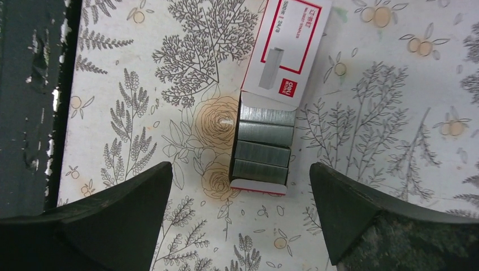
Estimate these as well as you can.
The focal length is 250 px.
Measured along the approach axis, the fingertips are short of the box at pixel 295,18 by 7cm.
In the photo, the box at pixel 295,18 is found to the right of the gripper.
